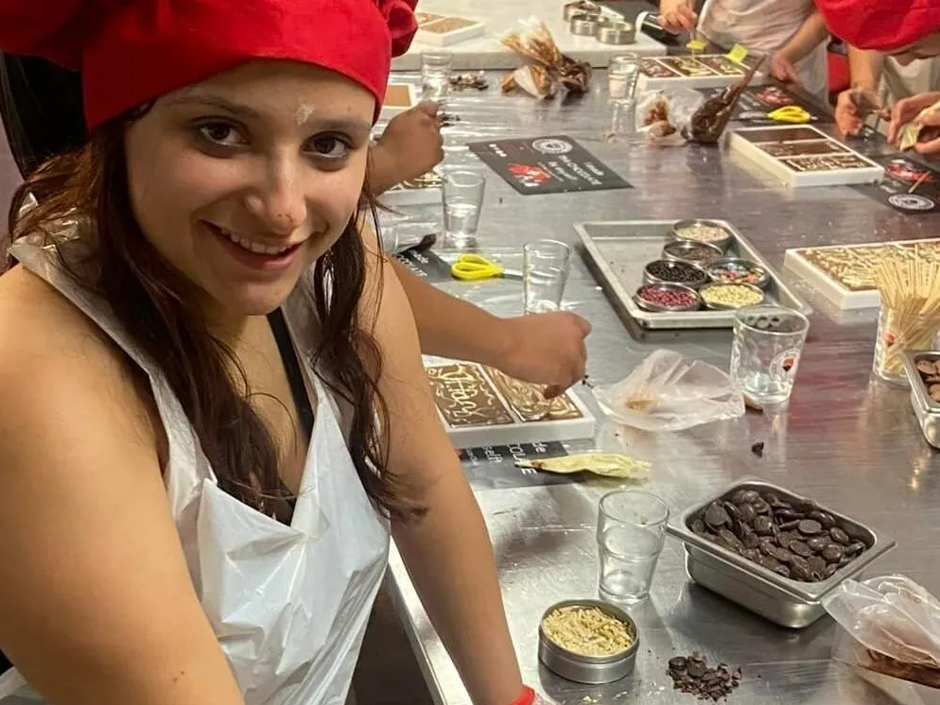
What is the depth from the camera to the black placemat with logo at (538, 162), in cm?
266.2
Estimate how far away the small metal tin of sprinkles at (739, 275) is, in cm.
211.9
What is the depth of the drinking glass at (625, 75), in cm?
318.6
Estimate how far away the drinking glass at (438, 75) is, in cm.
312.5
